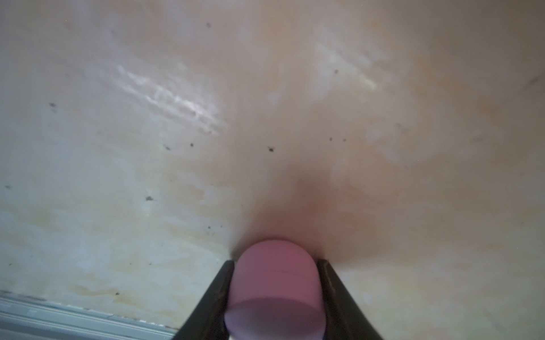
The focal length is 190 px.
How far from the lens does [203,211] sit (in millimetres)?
80

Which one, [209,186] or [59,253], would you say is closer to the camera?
[209,186]

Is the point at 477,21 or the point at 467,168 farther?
the point at 467,168

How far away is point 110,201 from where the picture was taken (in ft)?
0.257

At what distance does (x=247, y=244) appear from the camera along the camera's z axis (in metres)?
0.092

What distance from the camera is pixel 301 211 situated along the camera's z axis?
80 millimetres

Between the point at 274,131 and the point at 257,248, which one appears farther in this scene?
the point at 257,248

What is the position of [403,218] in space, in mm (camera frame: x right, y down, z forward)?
(55, 21, 81)

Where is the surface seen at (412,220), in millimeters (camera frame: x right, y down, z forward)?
(59, 23, 82)

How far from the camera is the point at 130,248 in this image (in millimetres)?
95

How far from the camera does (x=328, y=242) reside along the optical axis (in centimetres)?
9.0

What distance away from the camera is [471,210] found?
0.078 meters

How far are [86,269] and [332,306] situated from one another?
0.130 m

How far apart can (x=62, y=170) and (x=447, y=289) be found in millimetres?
195

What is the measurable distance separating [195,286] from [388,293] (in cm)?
11.5

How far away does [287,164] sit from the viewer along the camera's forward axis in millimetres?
68

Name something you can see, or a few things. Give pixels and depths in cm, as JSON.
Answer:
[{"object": "purple case", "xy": [274, 294], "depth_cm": 6.5}]

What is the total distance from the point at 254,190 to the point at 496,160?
86mm
